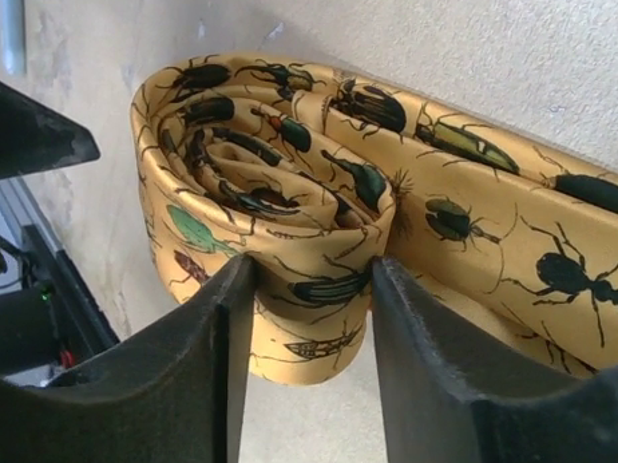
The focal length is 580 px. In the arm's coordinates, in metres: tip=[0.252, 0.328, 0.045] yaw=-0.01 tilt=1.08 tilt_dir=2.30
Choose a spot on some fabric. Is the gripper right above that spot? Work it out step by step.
Fabric: pixel (313, 169)
Where the gripper would land: (312, 265)
Error right in the picture ≈ -0.014 m
Error up in the picture ≈ 0.023 m
Picture right, in the arm's axes = (cos(yaw), sin(yaw)) = (cos(-0.01), sin(-0.01)) = (1.000, -0.010)
Picture up, in the arm's axes = (-sin(yaw), cos(yaw)) = (0.010, 1.000)
Move = error right × picture right + error up × picture up = -0.014 × (1.000, -0.010) + 0.023 × (0.010, 1.000) = (-0.014, 0.023) m
Goal = tip + move = (0.252, 0.328) + (-0.014, 0.023) = (0.238, 0.351) m
Length of the move = √((-0.014)² + 0.023²) = 0.027 m
Lined up (within 0.02 m)? 0.027 ≥ 0.02, so no
